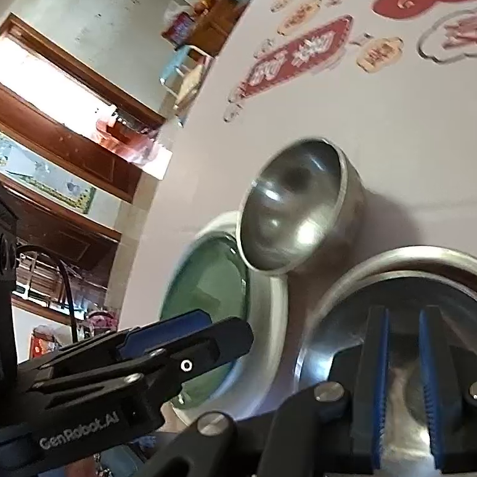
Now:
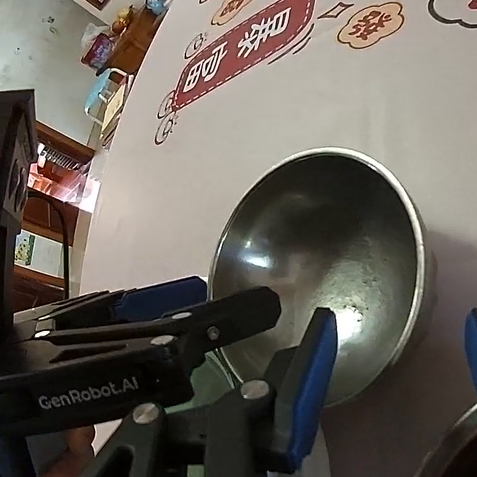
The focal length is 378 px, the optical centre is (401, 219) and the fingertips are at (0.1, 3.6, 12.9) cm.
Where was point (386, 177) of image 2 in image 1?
[340, 157]
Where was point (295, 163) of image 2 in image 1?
[300, 143]
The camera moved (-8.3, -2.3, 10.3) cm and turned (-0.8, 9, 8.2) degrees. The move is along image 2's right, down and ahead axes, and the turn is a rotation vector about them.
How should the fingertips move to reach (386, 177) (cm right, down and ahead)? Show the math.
In image 1: (340, 157)
Lens distortion: small
Corrected for the turn = (340, 157) rotated by (0.8, -9, -8.2) degrees = (268, 163)
Disparity in x = 268 - 386 = -118 px
Pixels from centre = 268 - 401 = -133 px
Depth = (focal length · move right - pixels from centre · move ahead) / disparity = (378 · (-8.3) - (-133) · 10.3) / (-118) = (-3137.4 - (-1369.9)) / (-118) = -1767.5 / (-118) = 15.0 cm
Right of the camera = (x - centre x) · depth / focal length = (386 - 401) · 15.0 / 378 = -0.6 cm
Down from the camera = (y - centre y) · depth / focal length = (177 - 219) · 15.0 / 378 = -1.7 cm
From the fingertips = (right, down, depth) - fingertips = (-0.6, -1.7, 15.0) - (0.1, 3.6, 12.9) = (-0.7, -5.3, 2.1) cm
Is that point where the fingertips would close? no
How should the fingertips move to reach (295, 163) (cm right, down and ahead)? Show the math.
In image 1: (300, 143)
Lens distortion: too large to triangulate
Depth ≈ 16.5 cm
Right of the camera ≈ -4.8 cm
Down from the camera ≈ -2.6 cm
From the fingertips = (right, down, depth) - fingertips = (-4.8, -2.6, 16.5) - (0.1, 3.6, 12.9) = (-4.9, -6.2, 3.6) cm
Is that point where the fingertips would close? no
